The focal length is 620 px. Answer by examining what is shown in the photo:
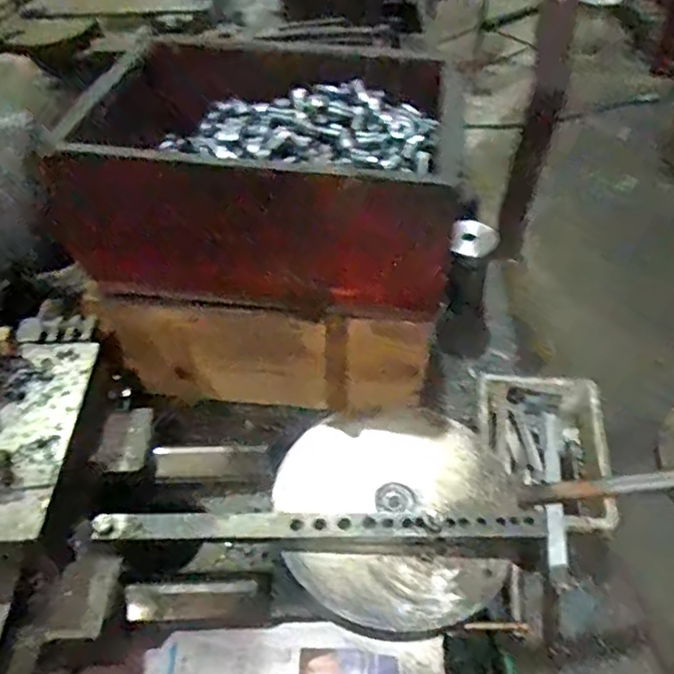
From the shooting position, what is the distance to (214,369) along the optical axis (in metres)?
0.71

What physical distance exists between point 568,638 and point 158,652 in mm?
357

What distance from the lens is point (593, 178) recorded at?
1.62 m

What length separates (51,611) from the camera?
429mm

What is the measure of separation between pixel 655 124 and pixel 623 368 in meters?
0.62

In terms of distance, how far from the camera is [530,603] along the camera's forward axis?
56.9 centimetres

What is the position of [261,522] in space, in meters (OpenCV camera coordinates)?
(-0.057, 0.140, 0.469)

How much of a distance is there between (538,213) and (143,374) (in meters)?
1.21

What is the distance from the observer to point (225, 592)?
1.508ft

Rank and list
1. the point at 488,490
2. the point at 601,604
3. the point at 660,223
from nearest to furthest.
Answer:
the point at 488,490 → the point at 601,604 → the point at 660,223

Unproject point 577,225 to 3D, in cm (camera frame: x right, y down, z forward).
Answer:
(61.3, -28.5, 158.0)

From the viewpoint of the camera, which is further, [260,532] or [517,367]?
[517,367]

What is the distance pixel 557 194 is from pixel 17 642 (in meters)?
1.55

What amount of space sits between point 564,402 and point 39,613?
54.6 cm

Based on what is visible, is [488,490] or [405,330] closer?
[488,490]

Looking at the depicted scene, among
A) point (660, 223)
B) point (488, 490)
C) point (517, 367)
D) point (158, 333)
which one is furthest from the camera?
point (660, 223)

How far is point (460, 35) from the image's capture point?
3.870 feet

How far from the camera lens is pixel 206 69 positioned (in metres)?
1.20

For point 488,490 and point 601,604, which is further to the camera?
point 601,604

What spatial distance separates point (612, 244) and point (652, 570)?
77.5 cm

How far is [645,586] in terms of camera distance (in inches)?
55.07

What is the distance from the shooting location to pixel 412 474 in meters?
0.52

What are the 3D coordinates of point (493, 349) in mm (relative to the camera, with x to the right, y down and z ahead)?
(199, 16, 791)
